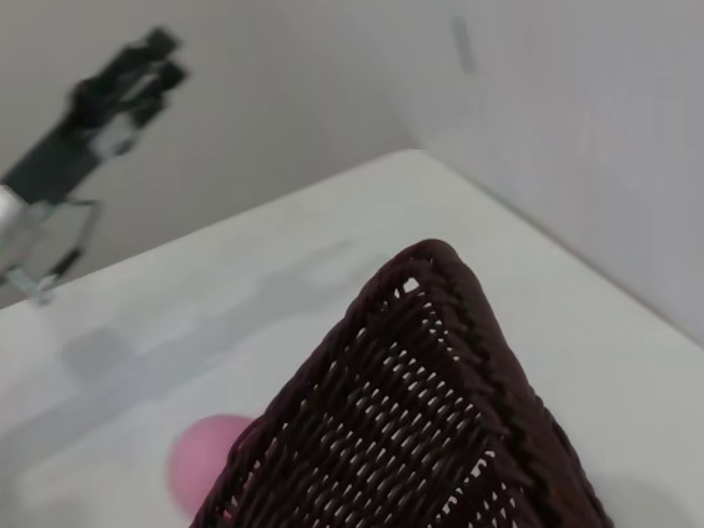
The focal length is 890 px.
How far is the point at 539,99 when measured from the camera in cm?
61.7

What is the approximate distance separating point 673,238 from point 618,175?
2.16 inches

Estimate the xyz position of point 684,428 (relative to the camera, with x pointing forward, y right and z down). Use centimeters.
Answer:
(53.1, 19.6, 9.7)

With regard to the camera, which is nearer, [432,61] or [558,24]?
[558,24]

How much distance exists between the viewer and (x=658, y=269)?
0.58m

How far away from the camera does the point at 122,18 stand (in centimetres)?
115.6

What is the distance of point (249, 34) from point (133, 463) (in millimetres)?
732

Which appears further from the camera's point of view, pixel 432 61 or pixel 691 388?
pixel 432 61

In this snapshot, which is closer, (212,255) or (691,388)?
(691,388)

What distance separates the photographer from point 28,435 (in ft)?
2.45

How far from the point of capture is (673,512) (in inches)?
19.09

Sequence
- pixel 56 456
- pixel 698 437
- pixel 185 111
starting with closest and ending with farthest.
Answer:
pixel 698 437
pixel 56 456
pixel 185 111

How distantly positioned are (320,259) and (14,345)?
308 millimetres

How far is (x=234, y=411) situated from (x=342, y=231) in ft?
0.83

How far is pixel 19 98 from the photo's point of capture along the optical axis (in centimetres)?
115.4

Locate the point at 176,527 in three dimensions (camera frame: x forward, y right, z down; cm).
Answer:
(60.4, -11.5, 17.3)

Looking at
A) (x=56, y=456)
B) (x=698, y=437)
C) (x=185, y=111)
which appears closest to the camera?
(x=698, y=437)

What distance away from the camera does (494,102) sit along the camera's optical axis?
68.7 cm

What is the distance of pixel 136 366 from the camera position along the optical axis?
2.572ft

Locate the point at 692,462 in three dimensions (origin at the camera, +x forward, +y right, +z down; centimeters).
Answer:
(50.8, 19.2, 11.2)

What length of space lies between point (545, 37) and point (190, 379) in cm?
39.1

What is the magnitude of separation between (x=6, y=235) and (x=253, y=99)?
666 millimetres

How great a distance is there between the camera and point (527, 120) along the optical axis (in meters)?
0.65
